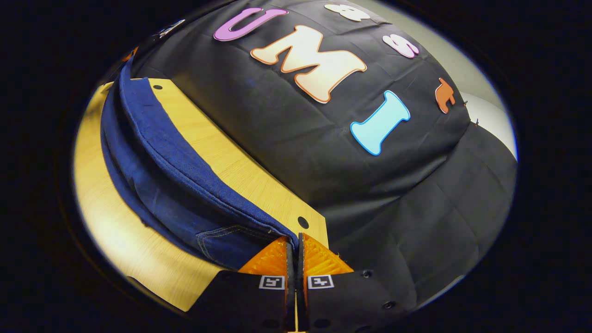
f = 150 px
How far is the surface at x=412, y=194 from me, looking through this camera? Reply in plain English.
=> It's roughly 0.612m from the lens.
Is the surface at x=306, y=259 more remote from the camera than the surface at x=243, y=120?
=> no
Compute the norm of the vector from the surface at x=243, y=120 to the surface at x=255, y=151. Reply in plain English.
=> Roughly 0.141m in a straight line.
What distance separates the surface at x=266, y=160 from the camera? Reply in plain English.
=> Around 0.557m.
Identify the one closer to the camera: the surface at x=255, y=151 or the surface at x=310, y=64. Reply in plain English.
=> the surface at x=310, y=64
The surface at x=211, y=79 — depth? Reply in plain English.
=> Looks like 0.382m.
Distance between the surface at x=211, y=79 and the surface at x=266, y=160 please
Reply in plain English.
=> Close to 0.438m.
